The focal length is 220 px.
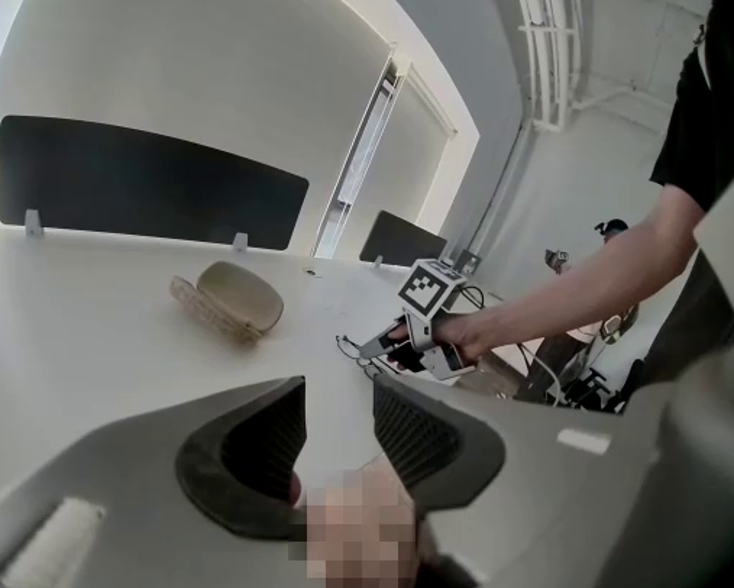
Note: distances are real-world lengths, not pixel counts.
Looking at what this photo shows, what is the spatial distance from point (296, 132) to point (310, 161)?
0.420 feet

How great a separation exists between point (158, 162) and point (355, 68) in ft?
2.701

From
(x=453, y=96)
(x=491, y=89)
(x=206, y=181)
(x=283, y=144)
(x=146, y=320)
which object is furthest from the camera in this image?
(x=491, y=89)

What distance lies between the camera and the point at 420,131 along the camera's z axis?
113.0 cm

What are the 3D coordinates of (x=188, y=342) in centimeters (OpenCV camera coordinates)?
(-24.8, 7.5, 24.9)

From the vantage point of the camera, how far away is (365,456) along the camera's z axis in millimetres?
243

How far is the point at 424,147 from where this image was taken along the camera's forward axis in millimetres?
1237

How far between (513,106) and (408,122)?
1732mm

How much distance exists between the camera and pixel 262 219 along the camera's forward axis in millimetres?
548

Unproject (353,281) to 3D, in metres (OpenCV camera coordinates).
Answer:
(-0.044, -0.042, 0.740)

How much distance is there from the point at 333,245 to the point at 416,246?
46.4 centimetres

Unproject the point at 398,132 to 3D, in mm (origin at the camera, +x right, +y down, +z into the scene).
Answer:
(194, -878, 1016)

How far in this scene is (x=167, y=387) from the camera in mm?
186

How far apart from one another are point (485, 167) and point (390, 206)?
1.158 meters

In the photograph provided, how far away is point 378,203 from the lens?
1206 mm

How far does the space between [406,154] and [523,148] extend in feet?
7.045

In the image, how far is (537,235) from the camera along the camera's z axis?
2.381m

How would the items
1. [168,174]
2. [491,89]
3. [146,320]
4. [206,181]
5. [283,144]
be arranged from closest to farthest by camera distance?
[146,320]
[168,174]
[206,181]
[283,144]
[491,89]

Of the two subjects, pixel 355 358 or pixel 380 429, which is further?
pixel 355 358

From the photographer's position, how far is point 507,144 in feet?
6.268

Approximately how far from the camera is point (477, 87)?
103.0 centimetres

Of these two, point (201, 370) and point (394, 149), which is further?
point (394, 149)

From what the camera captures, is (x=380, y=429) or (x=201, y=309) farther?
(x=201, y=309)
